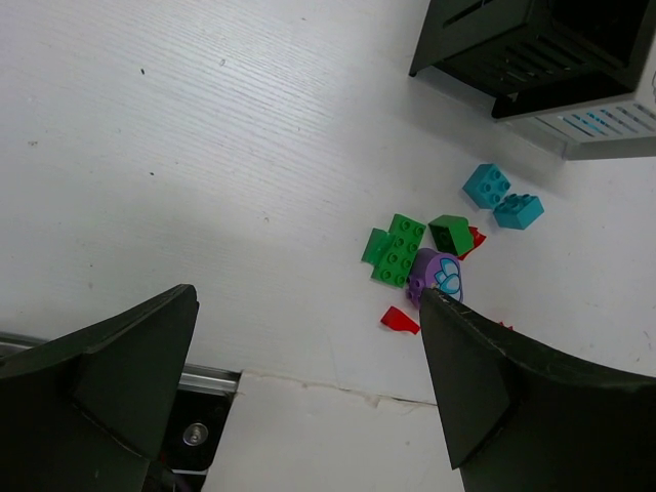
<question>What is the distance between the camera and the metal rail at [211, 381]? Roughly is fine.</question>
<answer>around 13 inches</answer>
<question>Camera distance of the surface at [154, 284]? Roughly is fine.</question>
<answer>around 12 inches</answer>
<question>what's the gap in depth from the surface at [91, 456] to the surface at [297, 321]
Roughly is fine.</question>
<answer>around 11 inches</answer>
<question>Find the depth of the surface at [494, 435]. Roughly is fine.</question>
<answer>around 3 inches</answer>
<question>Looking at this photo, what's the depth of the surface at [228, 327]? Roughly is fine.</question>
<answer>around 13 inches</answer>
<question>what depth is the surface at [481, 163] at
Roughly is fine.</question>
<answer>around 16 inches</answer>
<question>How far would I have to move to get from the metal rail at [211, 381] to the surface at [568, 164] in a straight line? Roughly is fine.</question>
<answer>around 17 inches</answer>
<question>What's the spatial distance between the surface at [481, 163] and the surface at [91, 456]? Roughly is fine.</question>
<answer>around 16 inches</answer>
